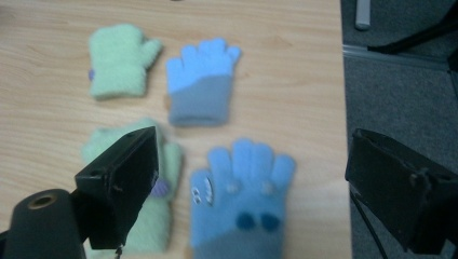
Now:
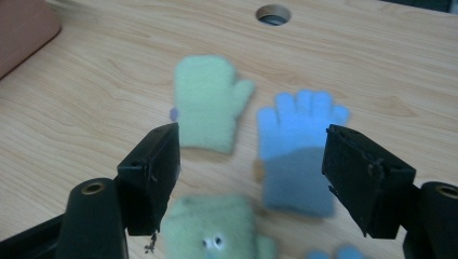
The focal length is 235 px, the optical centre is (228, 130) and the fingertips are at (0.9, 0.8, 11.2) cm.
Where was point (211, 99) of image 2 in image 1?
[122, 55]
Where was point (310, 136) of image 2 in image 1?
[209, 70]
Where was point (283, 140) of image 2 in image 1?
[187, 77]
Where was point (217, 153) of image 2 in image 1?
[132, 97]
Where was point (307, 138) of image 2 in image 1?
[206, 72]
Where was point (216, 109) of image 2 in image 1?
[127, 62]
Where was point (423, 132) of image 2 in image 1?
[299, 55]
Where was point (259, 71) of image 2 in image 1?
[167, 34]
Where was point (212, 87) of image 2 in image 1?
[123, 48]
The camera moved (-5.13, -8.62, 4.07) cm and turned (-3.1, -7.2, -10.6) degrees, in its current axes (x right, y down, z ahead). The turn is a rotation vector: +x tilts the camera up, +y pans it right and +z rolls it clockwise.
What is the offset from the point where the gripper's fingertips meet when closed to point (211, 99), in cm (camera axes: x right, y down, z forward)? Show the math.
Match in image 1: (122, 55)
Lens distortion: small
Without the rotation = (122, 55) rotated by (3.1, 7.2, 10.6) degrees = (170, 29)
Parallax in y = 29 − 99 = -70 px
Pixels from centre = 29 − 130 = -101 px
Depth = (focal length × move down − pixels from centre × move ahead) / parallax = (235 × (-8.62) − (-101) × 4.07) / (-70) = (-2025.7 − (-411.07)) / (-70) = -1614.63 / (-70) = 23.1 cm
Right of the camera = (x − centre x) × depth / focal length = (211 − 228) × 23.1 / 235 = -1.7 cm
Down from the camera = (y − centre y) × depth / focal length = (99 − 130) × 23.1 / 235 = -3.0 cm
From the fingertips = (right, down, depth) − fingertips = (-1.7, -3.0, 23.1) − (0.9, 0.8, 11.2) = (-2.6, -3.8, 11.9) cm
Between the fingers? no
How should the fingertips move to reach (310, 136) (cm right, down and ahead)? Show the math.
Match in image 1: (209, 70)
Lens distortion: small
Without the rotation = (209, 70) rotated by (3.1, 7.2, 10.6) degrees = (251, 56)
Parallax in y = 56 − 136 = -80 px
Pixels from centre = 56 − 130 = -74 px
Depth = (focal length × move down − pixels from centre × move ahead) / parallax = (235 × (-8.62) − (-74) × 4.07) / (-80) = (-2025.7 − (-301.18)) / (-80) = -1724.52 / (-80) = 21.6 cm
Right of the camera = (x − centre x) × depth / focal length = (310 − 228) × 21.6 / 235 = 7.5 cm
Down from the camera = (y − centre y) × depth / focal length = (136 − 130) × 21.6 / 235 = 0.6 cm
From the fingertips = (right, down, depth) − fingertips = (7.5, 0.6, 21.6) − (0.9, 0.8, 11.2) = (6.6, -0.2, 10.4) cm
Between the fingers? no
